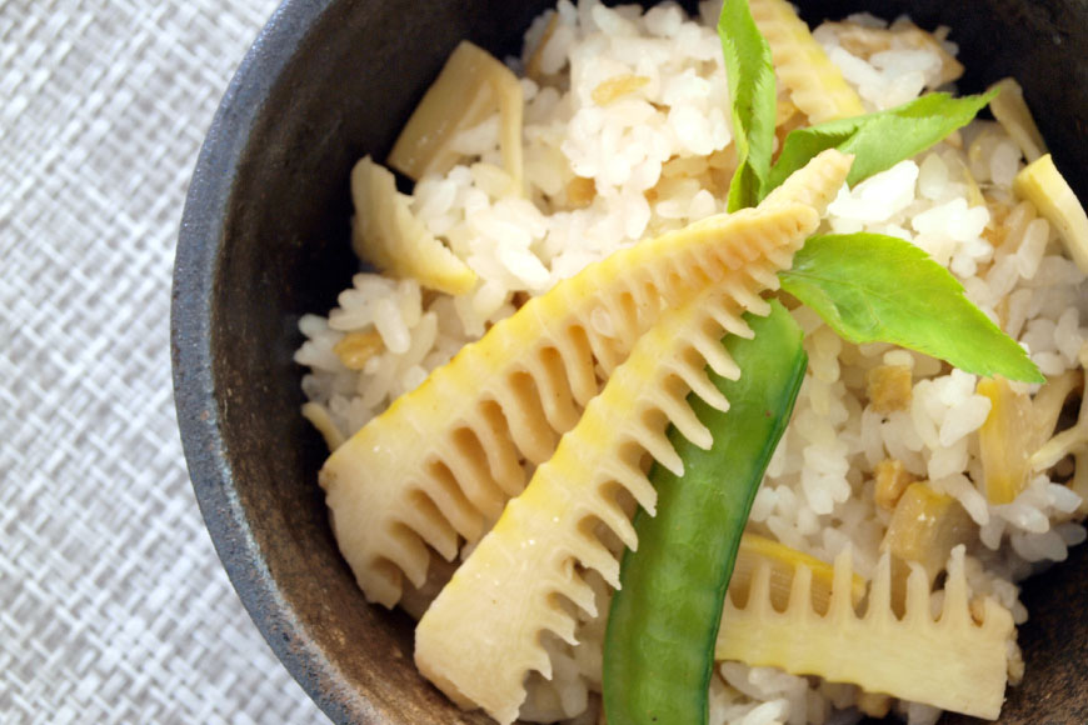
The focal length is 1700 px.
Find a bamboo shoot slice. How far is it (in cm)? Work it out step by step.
Position in the image: (533, 388)
Opposite edges: (338, 541), (833, 151)
Size in the image = sqrt((833 - 338)^2 + (541 - 151)^2) = 630 px
True size ≈ 7.5 cm
Distance = focal length * true size / size in the image = 1700 * 7.5 / 630 = 20.2 cm
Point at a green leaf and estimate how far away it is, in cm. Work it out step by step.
Position in the image: (902, 303)
Opposite edges: (797, 253), (1044, 378)
Size in the image = sqrt((1044 - 797)^2 + (378 - 253)^2) = 277 px
True size ≈ 3.1 cm
Distance = focal length * true size / size in the image = 1700 * 3.1 / 277 = 19.0 cm
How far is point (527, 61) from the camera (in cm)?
23.3
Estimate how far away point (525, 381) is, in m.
0.202
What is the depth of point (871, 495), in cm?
21.3
